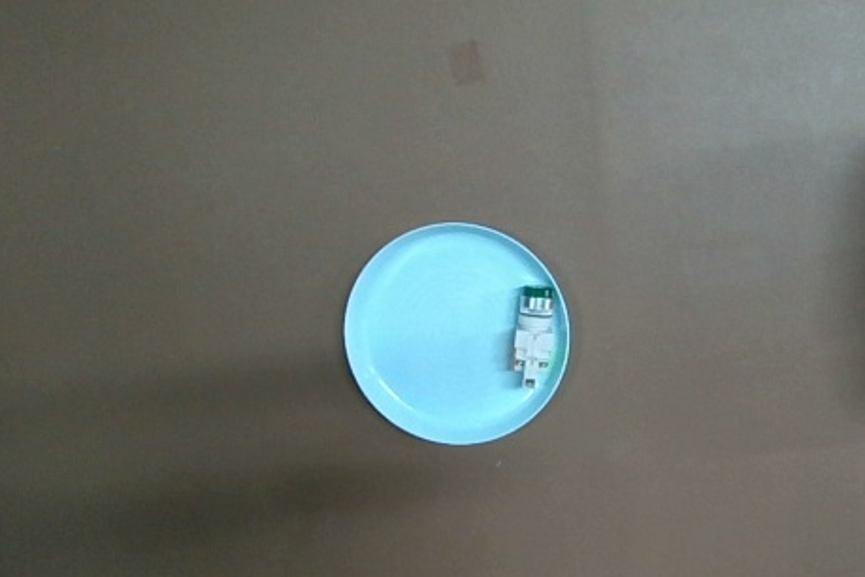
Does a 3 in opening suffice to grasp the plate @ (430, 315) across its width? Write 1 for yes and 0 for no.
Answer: 0
